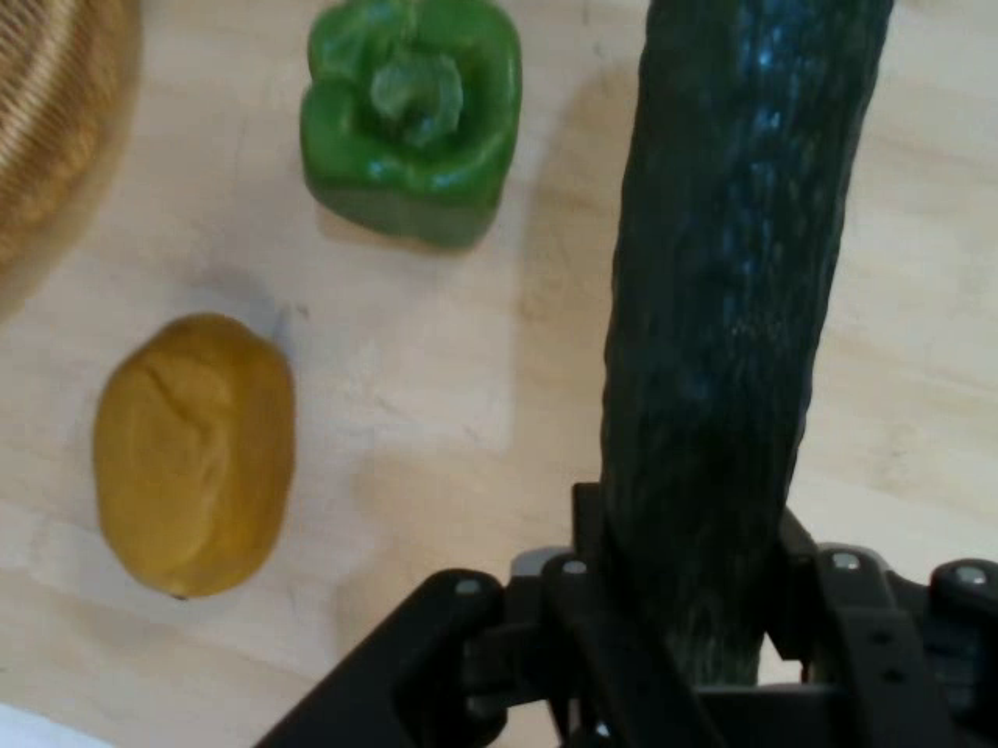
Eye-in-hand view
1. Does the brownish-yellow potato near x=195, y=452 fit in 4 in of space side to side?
yes
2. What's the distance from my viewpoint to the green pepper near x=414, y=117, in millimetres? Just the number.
279
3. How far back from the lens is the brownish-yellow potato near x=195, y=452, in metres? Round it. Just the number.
0.29
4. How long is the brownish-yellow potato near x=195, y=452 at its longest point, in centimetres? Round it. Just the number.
9
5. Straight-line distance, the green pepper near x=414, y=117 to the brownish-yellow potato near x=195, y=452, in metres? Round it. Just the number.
0.12
